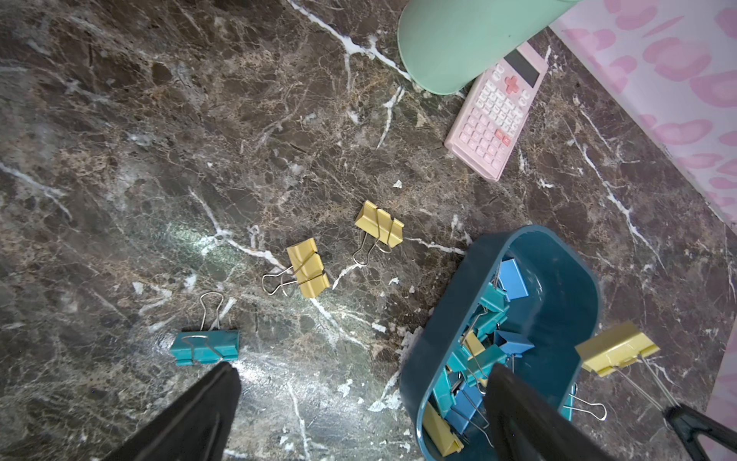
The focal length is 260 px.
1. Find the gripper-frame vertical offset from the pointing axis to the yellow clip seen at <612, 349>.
Move 10.0cm down.
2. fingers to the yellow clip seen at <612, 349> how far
Around 26.0cm to the yellow clip seen at <612, 349>.
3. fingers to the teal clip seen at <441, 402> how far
Around 24.6cm to the teal clip seen at <441, 402>.
